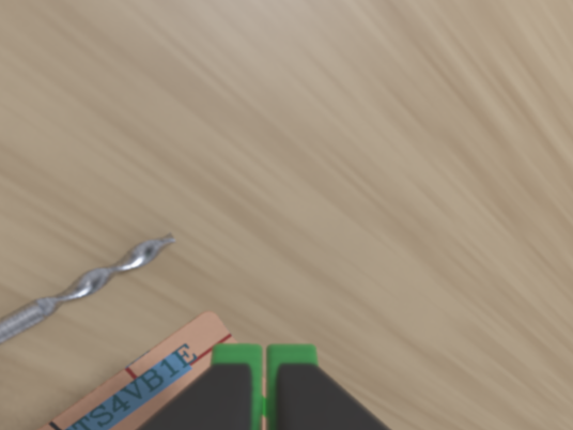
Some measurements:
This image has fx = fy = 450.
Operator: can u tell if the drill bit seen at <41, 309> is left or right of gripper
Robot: left
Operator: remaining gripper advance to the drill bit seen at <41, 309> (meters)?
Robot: ~0.027 m
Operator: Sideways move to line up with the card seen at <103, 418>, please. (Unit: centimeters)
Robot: left by 4.5 cm
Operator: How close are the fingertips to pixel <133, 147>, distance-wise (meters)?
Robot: ~0.065 m
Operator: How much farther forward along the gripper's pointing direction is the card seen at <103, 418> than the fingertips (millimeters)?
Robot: ~24 mm
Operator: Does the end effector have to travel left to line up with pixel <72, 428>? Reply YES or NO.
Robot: YES
